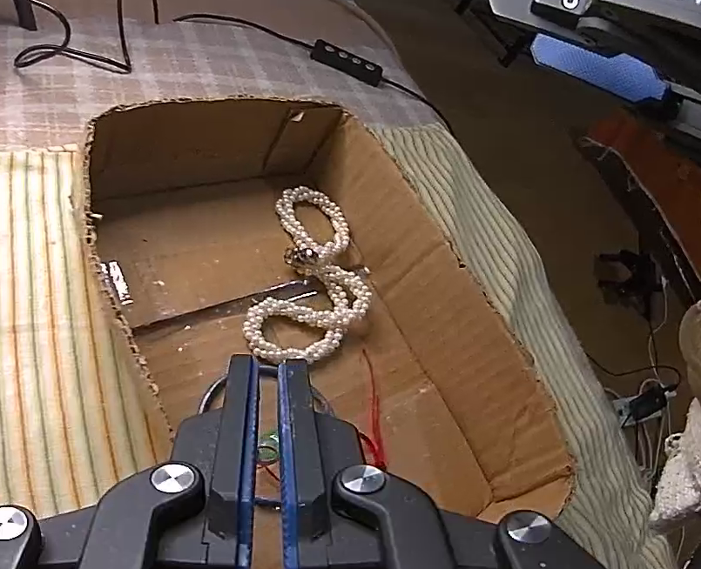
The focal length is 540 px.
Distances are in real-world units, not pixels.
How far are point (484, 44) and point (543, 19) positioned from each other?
1811 millimetres

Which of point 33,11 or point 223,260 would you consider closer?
point 223,260

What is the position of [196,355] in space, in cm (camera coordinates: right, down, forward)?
(-7.3, 3.5, 24.8)

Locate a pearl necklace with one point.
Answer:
(320,289)

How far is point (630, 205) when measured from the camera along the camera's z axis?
59.18 inches

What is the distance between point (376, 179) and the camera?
314 millimetres

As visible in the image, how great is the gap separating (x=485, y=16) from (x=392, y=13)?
537 mm

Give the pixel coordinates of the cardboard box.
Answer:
(481, 315)

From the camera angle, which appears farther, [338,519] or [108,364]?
[108,364]

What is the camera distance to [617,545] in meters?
0.316

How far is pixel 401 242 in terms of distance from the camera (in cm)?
31.1

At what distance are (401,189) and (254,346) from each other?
0.400ft

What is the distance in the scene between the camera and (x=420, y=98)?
1.640ft

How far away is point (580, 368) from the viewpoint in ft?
1.310

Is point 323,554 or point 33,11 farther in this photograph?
point 33,11

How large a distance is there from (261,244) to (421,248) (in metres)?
0.090

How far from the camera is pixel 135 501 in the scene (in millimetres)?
71

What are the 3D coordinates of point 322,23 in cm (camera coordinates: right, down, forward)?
(-2.3, -27.4, 51.8)

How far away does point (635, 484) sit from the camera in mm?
370
